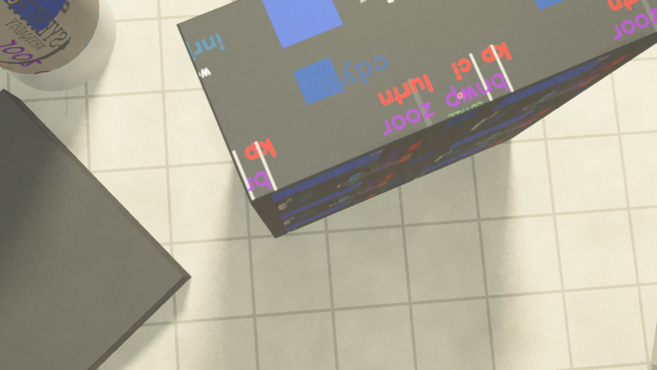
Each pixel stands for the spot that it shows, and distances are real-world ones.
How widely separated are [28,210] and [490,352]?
0.940ft

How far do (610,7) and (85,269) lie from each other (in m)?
0.312

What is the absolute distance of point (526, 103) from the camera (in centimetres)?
29.4

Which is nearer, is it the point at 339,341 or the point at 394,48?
the point at 394,48

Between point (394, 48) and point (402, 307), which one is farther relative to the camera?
point (402, 307)

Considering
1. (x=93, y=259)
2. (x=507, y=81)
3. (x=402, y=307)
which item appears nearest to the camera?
(x=507, y=81)

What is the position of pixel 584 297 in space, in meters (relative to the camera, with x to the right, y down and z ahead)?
(0.158, 0.070, 0.462)

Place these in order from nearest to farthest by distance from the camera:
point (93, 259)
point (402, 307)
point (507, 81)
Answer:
point (507, 81), point (93, 259), point (402, 307)

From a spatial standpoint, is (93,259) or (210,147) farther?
(210,147)

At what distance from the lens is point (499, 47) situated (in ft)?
0.814

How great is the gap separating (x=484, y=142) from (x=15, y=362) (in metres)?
0.288

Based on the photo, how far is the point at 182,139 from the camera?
0.466m

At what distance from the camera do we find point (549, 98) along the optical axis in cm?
31.3

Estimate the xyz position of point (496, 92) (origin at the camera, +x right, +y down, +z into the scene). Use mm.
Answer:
(55, -31, 246)

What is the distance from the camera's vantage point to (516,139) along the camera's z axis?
0.473 meters

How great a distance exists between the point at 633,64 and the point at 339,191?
26.0cm

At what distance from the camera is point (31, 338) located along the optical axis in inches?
16.57

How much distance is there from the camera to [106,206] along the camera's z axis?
1.415ft

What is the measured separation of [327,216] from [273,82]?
0.725 feet

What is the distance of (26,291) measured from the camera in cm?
42.4

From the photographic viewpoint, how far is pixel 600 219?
46.9 cm

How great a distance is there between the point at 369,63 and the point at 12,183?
0.894 ft

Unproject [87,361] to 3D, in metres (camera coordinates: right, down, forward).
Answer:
(-0.136, 0.099, 0.420)
